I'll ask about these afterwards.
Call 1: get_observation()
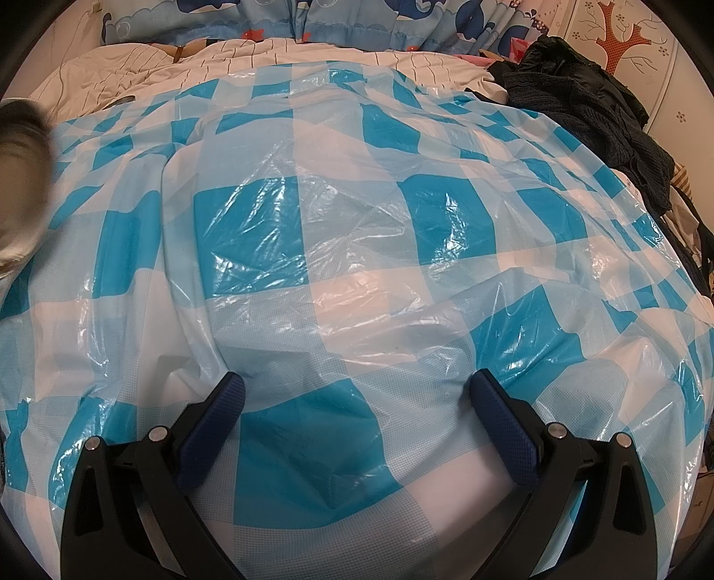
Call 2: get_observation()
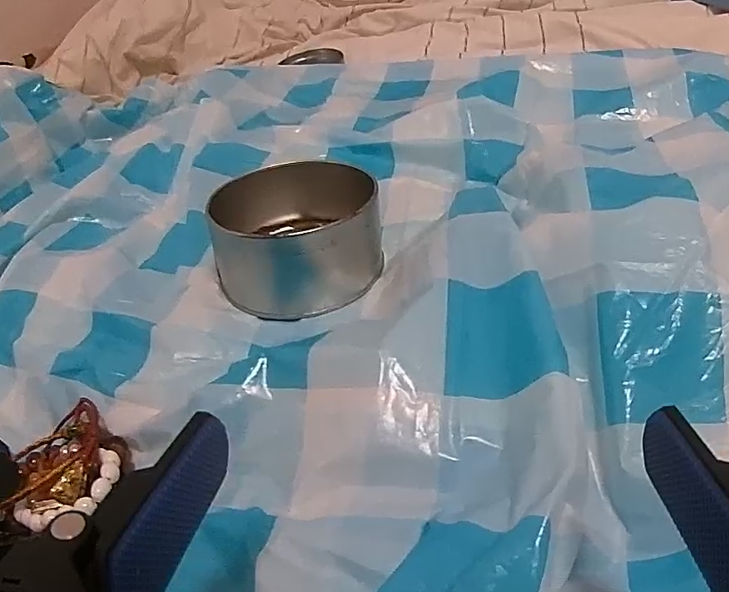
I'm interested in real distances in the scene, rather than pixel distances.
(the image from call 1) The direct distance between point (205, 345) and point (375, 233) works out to 96 mm.
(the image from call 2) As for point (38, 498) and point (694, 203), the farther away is point (694, 203).
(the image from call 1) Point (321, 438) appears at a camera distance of 93 mm.
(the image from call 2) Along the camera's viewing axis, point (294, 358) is 220 mm out.
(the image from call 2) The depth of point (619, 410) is 175 mm.
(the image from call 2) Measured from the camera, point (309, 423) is 202 mm away.
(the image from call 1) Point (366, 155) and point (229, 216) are 97 mm apart.
